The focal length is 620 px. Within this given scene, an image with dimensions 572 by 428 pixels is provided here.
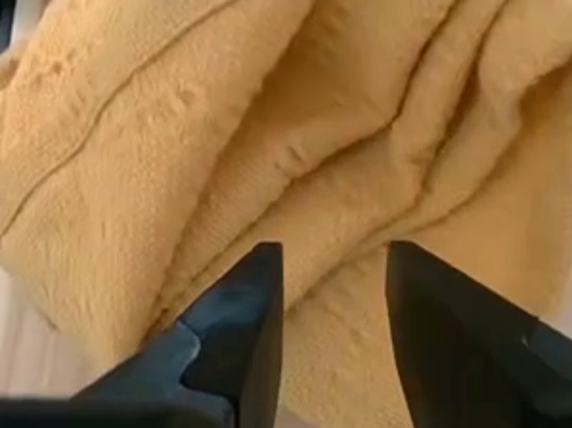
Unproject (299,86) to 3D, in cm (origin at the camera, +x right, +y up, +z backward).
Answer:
(0.3, 3.1, -15.0)

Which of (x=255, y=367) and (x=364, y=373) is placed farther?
(x=364, y=373)

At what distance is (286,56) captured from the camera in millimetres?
149

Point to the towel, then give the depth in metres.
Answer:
[331,234], 0.157 metres

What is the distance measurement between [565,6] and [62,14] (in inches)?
5.79

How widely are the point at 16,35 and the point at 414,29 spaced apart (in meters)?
0.231

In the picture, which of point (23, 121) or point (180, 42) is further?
point (23, 121)

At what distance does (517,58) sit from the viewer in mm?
123

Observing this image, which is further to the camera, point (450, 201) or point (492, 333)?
point (450, 201)

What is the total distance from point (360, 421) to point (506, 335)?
10.6 cm

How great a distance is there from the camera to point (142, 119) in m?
0.141

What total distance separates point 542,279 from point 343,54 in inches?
3.03

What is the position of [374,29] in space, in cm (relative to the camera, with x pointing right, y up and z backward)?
(2.0, 4.1, -13.7)

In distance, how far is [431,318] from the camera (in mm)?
85

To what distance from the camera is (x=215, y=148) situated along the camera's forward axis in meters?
0.139

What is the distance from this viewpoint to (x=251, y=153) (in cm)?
15.0

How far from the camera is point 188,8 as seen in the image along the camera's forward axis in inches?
5.27

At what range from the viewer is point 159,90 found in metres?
0.138
